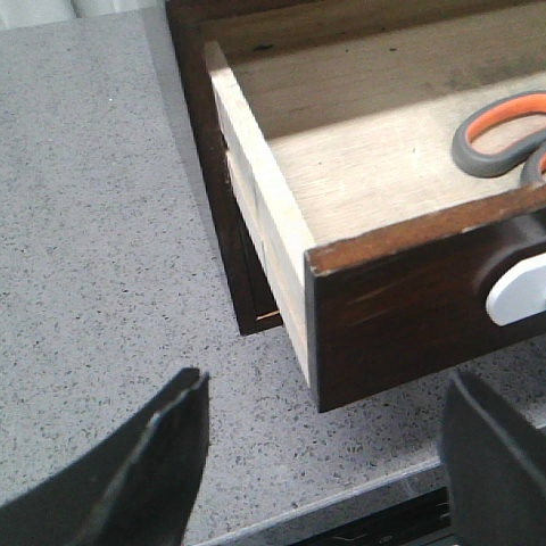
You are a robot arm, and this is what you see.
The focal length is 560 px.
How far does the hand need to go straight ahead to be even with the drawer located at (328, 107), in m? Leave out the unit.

0.212

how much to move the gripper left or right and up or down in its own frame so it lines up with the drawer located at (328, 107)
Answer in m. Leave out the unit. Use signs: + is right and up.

0.004, 0.038

